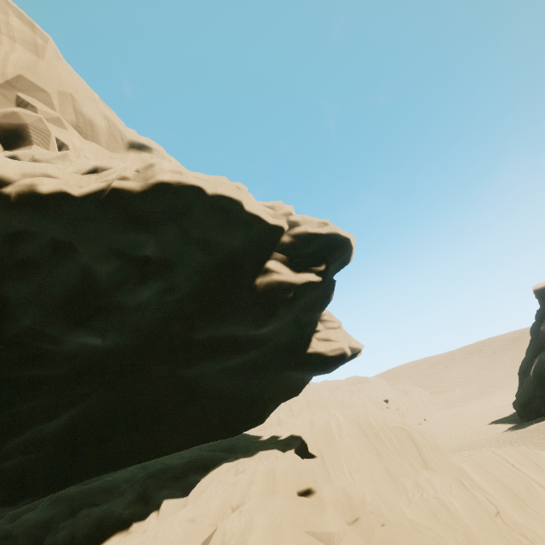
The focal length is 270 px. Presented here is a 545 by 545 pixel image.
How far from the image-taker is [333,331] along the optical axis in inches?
462

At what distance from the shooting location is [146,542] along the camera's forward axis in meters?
5.36

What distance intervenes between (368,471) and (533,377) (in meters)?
32.9

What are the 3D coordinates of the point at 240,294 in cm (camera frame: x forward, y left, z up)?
(901, 106, -72)

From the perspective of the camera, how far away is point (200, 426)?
1052cm

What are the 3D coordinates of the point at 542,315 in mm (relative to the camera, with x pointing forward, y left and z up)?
(38719, -38416, -6110)

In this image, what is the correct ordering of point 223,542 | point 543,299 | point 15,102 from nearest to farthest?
point 223,542
point 15,102
point 543,299

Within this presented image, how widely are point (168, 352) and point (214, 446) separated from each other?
8.44 meters

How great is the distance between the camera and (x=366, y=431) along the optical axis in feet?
50.6

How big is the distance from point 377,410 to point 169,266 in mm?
28681

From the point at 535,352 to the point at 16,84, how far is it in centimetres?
5971

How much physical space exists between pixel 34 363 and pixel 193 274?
492 cm

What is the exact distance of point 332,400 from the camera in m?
30.9

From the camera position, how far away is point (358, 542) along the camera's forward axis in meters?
5.50

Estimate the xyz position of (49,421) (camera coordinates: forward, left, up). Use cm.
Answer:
(802, 655, -437)

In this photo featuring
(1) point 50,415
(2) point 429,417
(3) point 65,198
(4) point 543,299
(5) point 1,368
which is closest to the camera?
(3) point 65,198

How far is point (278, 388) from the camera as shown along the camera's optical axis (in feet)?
38.9

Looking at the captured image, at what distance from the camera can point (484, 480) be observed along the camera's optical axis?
567 inches

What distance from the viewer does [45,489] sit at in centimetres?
802

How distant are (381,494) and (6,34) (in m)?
32.7

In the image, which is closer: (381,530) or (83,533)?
(381,530)

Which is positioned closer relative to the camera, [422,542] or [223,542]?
[223,542]

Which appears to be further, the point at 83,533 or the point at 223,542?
the point at 83,533
